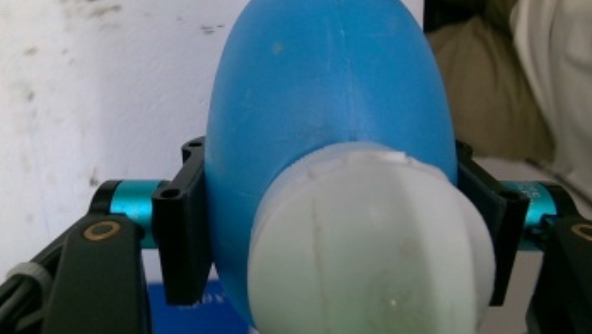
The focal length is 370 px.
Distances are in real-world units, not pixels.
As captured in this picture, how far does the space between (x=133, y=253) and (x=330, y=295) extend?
0.036 metres

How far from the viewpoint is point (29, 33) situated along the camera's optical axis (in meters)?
0.253

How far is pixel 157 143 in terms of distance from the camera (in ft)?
0.919

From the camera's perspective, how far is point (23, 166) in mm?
273

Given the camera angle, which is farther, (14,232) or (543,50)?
(543,50)

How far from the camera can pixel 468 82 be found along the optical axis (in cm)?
41.9

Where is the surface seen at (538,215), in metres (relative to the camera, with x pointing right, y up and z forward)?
(0.056, -0.011, 0.086)

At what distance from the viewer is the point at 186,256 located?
0.082 meters

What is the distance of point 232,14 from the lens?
26.4cm

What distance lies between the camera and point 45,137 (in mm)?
270

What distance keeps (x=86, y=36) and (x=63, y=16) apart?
0.064ft

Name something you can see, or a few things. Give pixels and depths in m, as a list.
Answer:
- bottle (330, 77): 0.079 m
- cap (372, 256): 0.054 m

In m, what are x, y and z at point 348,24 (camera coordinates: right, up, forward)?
(0.012, 0.033, 0.084)

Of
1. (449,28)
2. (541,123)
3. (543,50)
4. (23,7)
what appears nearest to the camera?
(23,7)

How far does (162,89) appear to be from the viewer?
271 mm

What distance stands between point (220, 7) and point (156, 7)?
46 mm

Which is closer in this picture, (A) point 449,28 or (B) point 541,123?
(B) point 541,123

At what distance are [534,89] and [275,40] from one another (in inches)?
16.57
